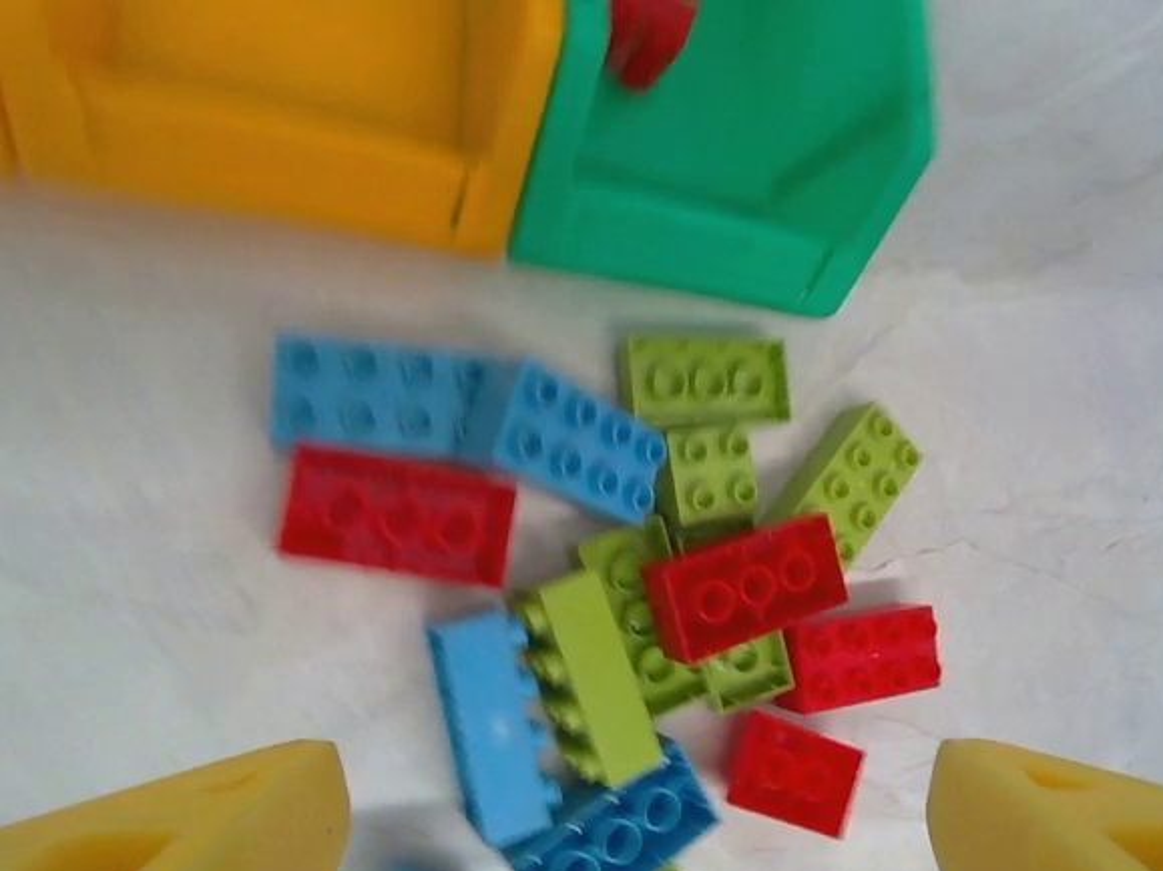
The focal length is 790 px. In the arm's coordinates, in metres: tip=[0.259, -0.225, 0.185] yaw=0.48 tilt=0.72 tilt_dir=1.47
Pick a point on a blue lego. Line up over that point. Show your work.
Blue lego: pixel (613, 837)
Where the gripper would land: (399, 663)
Gap right in the picture ≈ 0.063 m
Gap up in the picture ≈ -0.056 m
Picture right, in the arm's axes = (cos(yaw), sin(yaw)) = (cos(0.48), sin(0.48)) = (0.887, 0.462)
Picture up, in the arm's axes = (-sin(yaw), cos(yaw)) = (-0.462, 0.887)
Move = gap right × picture right + gap up × picture up = 0.063 × (0.887, 0.462) + (-0.056) × (-0.462, 0.887) = (0.082, -0.021) m
New position = tip + move = (0.259, -0.225) + (0.082, -0.021) = (0.341, -0.246) m
Length of the move = √(0.082² + (-0.021)²) = 0.085 m
Lined up already (within 0.02 m)? 0.085 ≥ 0.02, so no
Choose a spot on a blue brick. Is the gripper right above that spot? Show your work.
Blue brick: pixel (537, 426)
Where the gripper would land: (399, 663)
Gap right in the picture ≈ 0.030 m
Gap up in the picture ≈ 0.068 m
Picture right, in the arm's axes = (cos(yaw), sin(yaw)) = (cos(0.48), sin(0.48)) = (0.887, 0.462)
Picture up, in the arm's axes = (-sin(yaw), cos(yaw)) = (-0.462, 0.887)
Move = gap right × picture right + gap up × picture up = 0.030 × (0.887, 0.462) + 0.068 × (-0.462, 0.887) = (-0.005, 0.074) m
New position = tip + move = (0.259, -0.225) + (-0.005, 0.074) = (0.254, -0.151) m
Length of the move = √((-0.005)² + 0.074²) = 0.074 m
Lined up (within 0.02 m)? 0.074 ≥ 0.02, so no
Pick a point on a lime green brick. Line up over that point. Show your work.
Lime green brick: pixel (864, 460)
Where the gripper would land: (399, 663)
Gap right in the picture ≈ 0.163 m
Gap up in the picture ≈ 0.068 m
Picture right, in the arm's axes = (cos(yaw), sin(yaw)) = (cos(0.48), sin(0.48)) = (0.887, 0.462)
Picture up, in the arm's axes = (-sin(yaw), cos(yaw)) = (-0.462, 0.887)
Move = gap right × picture right + gap up × picture up = 0.163 × (0.887, 0.462) + 0.068 × (-0.462, 0.887) = (0.113, 0.136) m
New position = tip + move = (0.259, -0.225) + (0.113, 0.136) = (0.372, -0.089) m
Length of the move = √(0.113² + 0.136²) = 0.177 m
Lined up already (within 0.02 m)? 0.177 ≥ 0.02, so no
